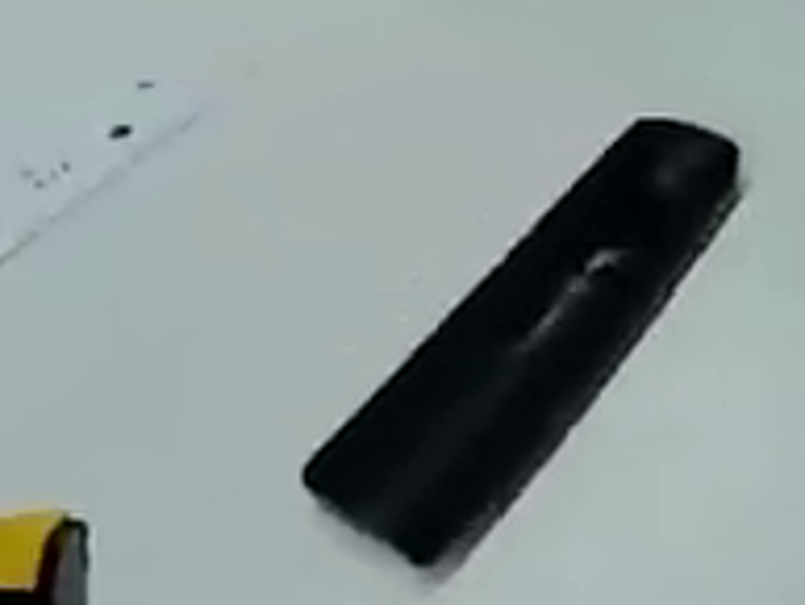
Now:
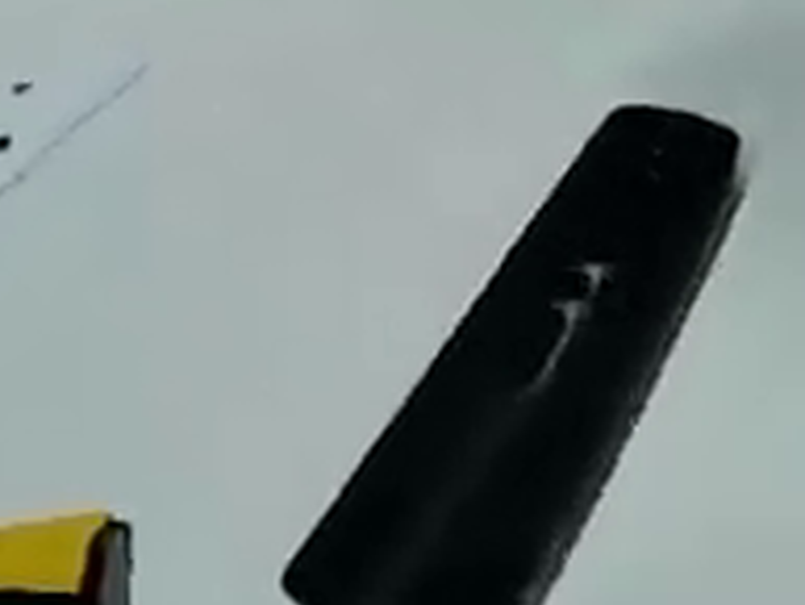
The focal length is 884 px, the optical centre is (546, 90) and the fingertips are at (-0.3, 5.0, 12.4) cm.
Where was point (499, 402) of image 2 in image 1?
[501, 356]
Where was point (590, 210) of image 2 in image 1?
[601, 212]
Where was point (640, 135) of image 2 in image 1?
[661, 145]
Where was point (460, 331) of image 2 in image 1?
[478, 298]
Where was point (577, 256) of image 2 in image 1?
[590, 244]
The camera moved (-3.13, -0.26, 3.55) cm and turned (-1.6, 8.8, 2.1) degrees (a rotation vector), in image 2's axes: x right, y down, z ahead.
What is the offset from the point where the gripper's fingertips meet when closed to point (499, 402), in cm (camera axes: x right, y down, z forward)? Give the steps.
Match in image 1: (501, 356)
Lens distortion: small
With the camera's turn undone = (501, 356) rotated by (1.6, -8.8, -2.1) degrees = (373, 338)
Parallax in x = 373 - 499 = -126 px
Pixels from centre = 373 - 546 = -173 px
Depth = (focal length × move right - pixels from centre × move ahead) / parallax = (884 × (-3.13) - (-173) × 3.55) / (-126) = (-2766.92 - (-614.15)) / (-126) = -2152.77 / (-126) = 17.1 cm
Right of the camera ≈ -1.0 cm
Down from the camera ≈ 6.3 cm
Offset = (right, down, depth) - fingertips = (-1.0, 6.3, 17.1) - (-0.3, 5.0, 12.4) = (-0.7, 1.3, 4.7) cm
Would closing now pinch that exact spot? no
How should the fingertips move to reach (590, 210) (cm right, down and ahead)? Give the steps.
Match in image 1: (601, 212)
Lens distortion: small
With the camera's turn undone = (601, 212) rotated by (1.6, -8.8, -2.1) degrees = (469, 187)
Parallax in x = 469 - 590 = -121 px
Pixels from centre = 469 - 546 = -77 px
Depth = (focal length × move right - pixels from centre × move ahead) / parallax = (884 × (-3.13) - (-77) × 3.55) / (-121) = (-2766.92 - (-273.35)) / (-121) = -2493.57 / (-121) = 20.6 cm
Right of the camera = (x - centre x) × depth / focal length = (590 - 546) × 20.6 / 884 = 1.0 cm
Down from the camera = (y - centre y) × depth / focal length = (210 - 90) × 20.6 / 884 = 2.8 cm
Offset = (right, down, depth) - fingertips = (1.0, 2.8, 20.6) - (-0.3, 5.0, 12.4) = (1.3, -2.2, 8.2) cm
Would closing now pinch that exact spot? no
